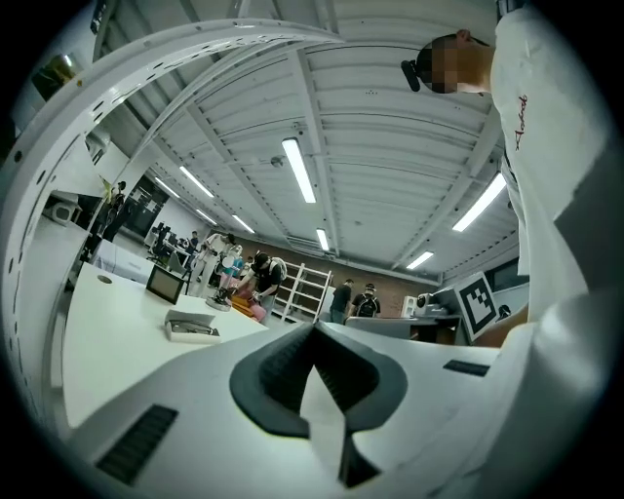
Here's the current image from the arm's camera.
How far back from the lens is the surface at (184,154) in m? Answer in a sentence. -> It's 2.66 metres away.
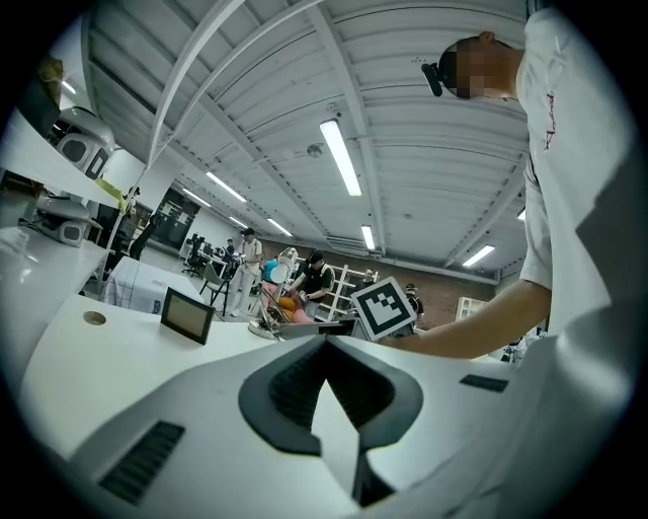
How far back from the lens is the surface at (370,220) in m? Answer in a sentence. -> It's 3.50 metres away.
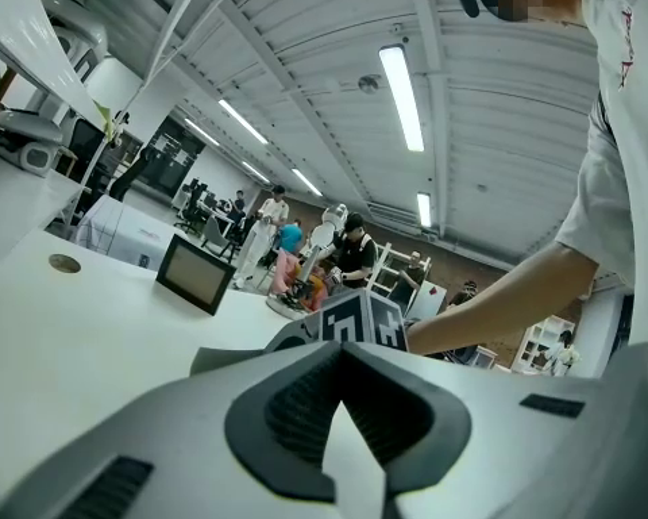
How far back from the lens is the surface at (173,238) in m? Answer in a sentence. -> It's 0.37 metres away.
